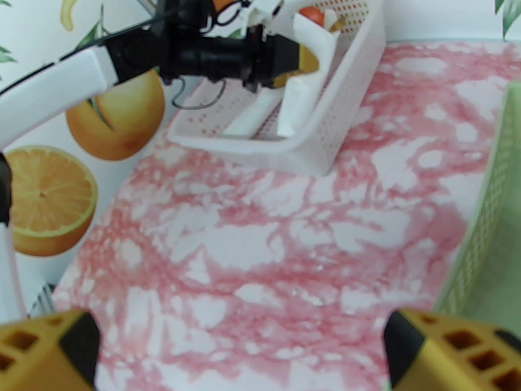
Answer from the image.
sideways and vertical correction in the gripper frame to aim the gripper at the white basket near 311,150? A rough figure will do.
0.07 m to the right; 0.05 m down.
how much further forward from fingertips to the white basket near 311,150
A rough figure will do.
Approx. 0.26 m.
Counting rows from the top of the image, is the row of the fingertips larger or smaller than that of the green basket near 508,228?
Larger.
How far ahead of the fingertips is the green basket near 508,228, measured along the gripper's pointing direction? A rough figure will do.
Approx. 0.12 m.
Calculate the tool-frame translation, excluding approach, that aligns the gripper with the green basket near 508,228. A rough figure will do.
0.24 m to the right; 0.06 m down.
